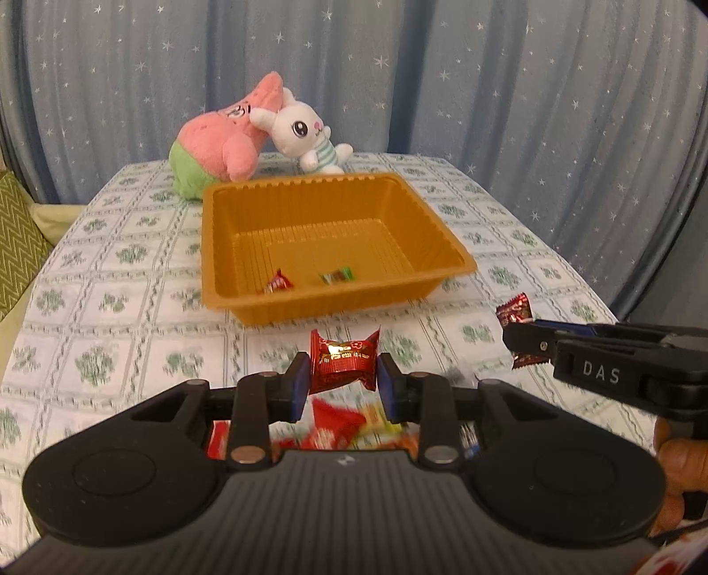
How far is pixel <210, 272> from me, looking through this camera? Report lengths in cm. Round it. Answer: 28 cm
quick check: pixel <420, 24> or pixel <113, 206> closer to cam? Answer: pixel <113, 206>
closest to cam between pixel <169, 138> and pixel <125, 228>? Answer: pixel <125, 228>
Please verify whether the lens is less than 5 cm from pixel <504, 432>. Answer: no
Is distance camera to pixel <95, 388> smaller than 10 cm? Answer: no
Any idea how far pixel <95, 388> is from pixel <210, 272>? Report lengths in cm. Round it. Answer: 16 cm
